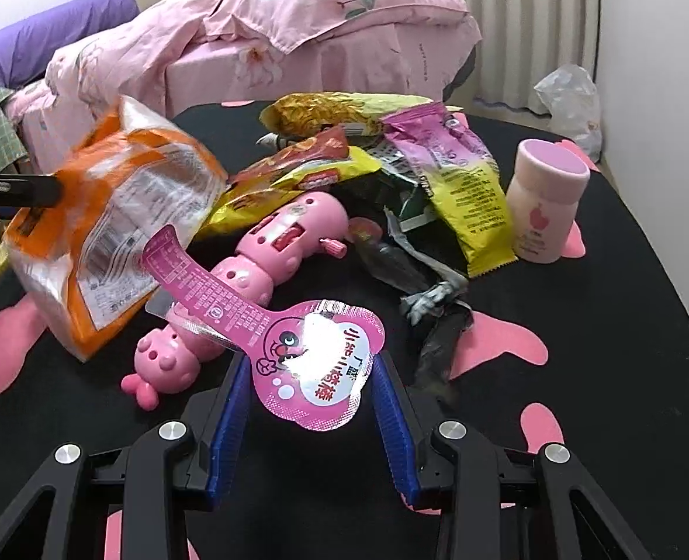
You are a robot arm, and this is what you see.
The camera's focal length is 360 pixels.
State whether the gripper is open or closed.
Partly open
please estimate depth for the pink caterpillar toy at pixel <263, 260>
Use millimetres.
About 170 mm
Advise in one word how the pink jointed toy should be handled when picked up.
Gently
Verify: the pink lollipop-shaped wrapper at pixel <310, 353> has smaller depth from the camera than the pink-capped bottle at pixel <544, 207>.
Yep
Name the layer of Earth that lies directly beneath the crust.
The mantle
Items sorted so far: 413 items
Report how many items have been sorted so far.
413 items
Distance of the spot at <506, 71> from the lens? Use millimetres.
About 1720 mm
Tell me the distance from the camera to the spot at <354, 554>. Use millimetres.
About 104 mm
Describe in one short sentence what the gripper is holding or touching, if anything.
It is holding a pink, paw-shaped packet with a long handle.
